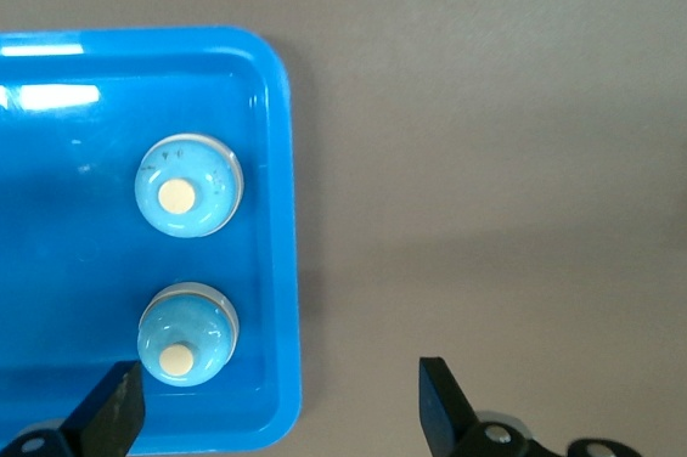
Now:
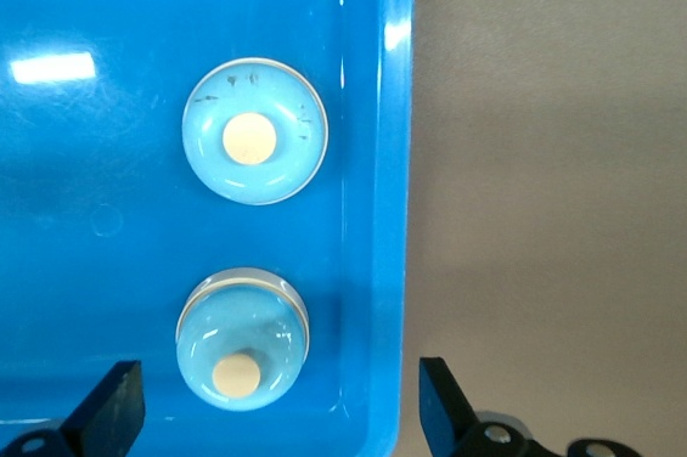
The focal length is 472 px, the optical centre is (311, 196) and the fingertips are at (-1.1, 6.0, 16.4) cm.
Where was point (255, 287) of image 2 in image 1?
[192, 296]
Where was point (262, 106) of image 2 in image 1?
[184, 173]
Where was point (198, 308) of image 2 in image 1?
[153, 311]
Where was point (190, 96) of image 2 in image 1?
[141, 163]
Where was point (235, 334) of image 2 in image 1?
[176, 330]
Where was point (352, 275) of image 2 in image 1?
[265, 284]
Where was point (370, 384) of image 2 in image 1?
[278, 366]
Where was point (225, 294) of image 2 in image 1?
[171, 302]
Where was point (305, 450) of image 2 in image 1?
[234, 416]
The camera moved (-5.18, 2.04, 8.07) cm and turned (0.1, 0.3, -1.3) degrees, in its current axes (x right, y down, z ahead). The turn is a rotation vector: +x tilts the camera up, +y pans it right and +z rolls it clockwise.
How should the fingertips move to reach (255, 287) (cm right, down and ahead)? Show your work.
Match in image 1: (192, 296)
Lens distortion: small
Corrected for the turn = (192, 296) rotated by (-0.1, -0.3, 1.3) degrees = (187, 294)
Disparity in x = 187 - 255 = -68 px
Pixels from centre = 187 - 311 = -124 px
Depth = (focal length · move right - pixels from centre · move ahead) / disparity = (472 · (-5.18) - (-124) · 8.07) / (-68) = (-2444.96 - (-1000.68)) / (-68) = -1444.28 / (-68) = 21.2 cm
Right of the camera = (x - centre x) · depth / focal length = (255 - 311) · 21.2 / 472 = -2.5 cm
Down from the camera = (y - centre y) · depth / focal length = (287 - 196) · 21.2 / 472 = 4.1 cm
From the fingertips = (right, down, depth) - fingertips = (-2.5, 4.1, 21.2) - (-1.1, 6.0, 16.4) = (-1.4, -1.9, 4.8) cm
Would the fingertips close on that exact spot? no
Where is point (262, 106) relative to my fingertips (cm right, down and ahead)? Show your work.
Match in image 1: (184, 173)
Lens distortion: small
Corrected for the turn = (184, 173) rotated by (-0.1, -0.3, 1.3) degrees = (182, 171)
Disparity in x = 182 - 262 = -80 px
Pixels from centre = 182 - 311 = -129 px
Depth = (focal length · move right - pixels from centre · move ahead) / disparity = (472 · (-5.18) - (-129) · 8.07) / (-80) = (-2444.96 - (-1041.03)) / (-80) = -1403.93 / (-80) = 17.5 cm
Right of the camera = (x - centre x) · depth / focal length = (262 - 311) · 17.5 / 472 = -1.8 cm
Down from the camera = (y - centre y) · depth / focal length = (106 - 196) · 17.5 / 472 = -3.3 cm
From the fingertips = (right, down, depth) - fingertips = (-1.8, -3.3, 17.5) - (-1.1, 6.0, 16.4) = (-0.7, -9.3, 1.1) cm
Would the fingertips close on that exact spot? no
